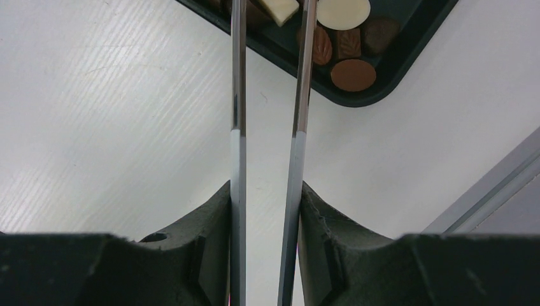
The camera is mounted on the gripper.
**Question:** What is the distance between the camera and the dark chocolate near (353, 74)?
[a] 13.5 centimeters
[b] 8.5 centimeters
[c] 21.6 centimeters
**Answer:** c

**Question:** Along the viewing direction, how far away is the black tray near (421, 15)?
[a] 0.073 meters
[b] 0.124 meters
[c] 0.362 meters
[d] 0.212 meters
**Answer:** d

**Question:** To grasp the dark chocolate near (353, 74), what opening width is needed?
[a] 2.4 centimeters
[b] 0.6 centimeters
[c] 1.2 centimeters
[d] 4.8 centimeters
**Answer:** a

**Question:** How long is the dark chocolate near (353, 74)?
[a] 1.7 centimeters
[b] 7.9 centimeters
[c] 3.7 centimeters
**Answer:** c

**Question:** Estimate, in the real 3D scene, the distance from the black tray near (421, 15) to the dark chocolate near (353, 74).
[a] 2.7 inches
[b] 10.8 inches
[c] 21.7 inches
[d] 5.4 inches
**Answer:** a

